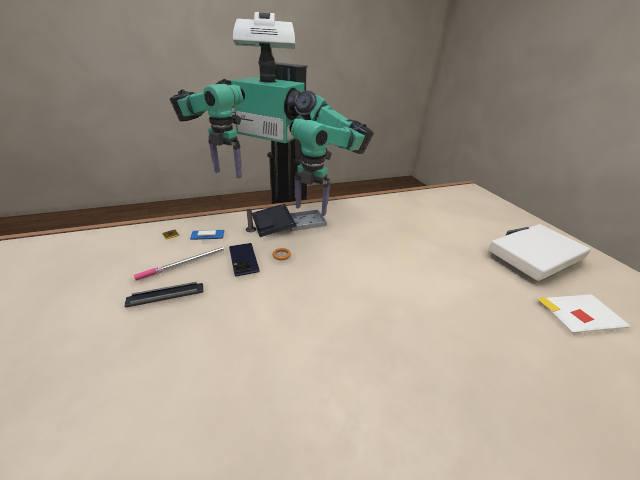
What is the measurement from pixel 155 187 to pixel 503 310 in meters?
2.903

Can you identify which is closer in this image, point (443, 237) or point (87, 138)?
point (443, 237)

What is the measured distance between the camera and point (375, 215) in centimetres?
123.0

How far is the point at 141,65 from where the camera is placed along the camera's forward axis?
2.261 meters

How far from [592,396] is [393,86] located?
3.060 metres

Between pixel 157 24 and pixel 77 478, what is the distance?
269.8cm

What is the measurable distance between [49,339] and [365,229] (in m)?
0.949

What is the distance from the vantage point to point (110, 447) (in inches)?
20.04

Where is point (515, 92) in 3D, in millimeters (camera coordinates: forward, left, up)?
(2354, -1544, 1165)

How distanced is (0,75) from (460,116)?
3645mm

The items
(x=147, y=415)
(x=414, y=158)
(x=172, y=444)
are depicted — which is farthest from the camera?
(x=414, y=158)

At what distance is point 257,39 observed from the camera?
105.7cm

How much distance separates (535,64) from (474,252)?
6.681 feet

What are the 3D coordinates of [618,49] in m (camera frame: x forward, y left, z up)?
(1.749, -1.752, 1.118)

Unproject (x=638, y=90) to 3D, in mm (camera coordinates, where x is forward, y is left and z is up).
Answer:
(1696, -1813, 851)

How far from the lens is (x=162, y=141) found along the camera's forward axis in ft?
8.488

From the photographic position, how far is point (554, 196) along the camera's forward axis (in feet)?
7.224

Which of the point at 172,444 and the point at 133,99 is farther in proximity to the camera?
the point at 133,99

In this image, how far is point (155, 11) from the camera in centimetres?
212.5

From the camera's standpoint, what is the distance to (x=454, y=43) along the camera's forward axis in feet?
9.269

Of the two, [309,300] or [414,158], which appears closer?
[309,300]

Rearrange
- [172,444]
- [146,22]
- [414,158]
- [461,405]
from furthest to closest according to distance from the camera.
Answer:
[414,158]
[146,22]
[461,405]
[172,444]

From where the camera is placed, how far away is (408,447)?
0.532 m
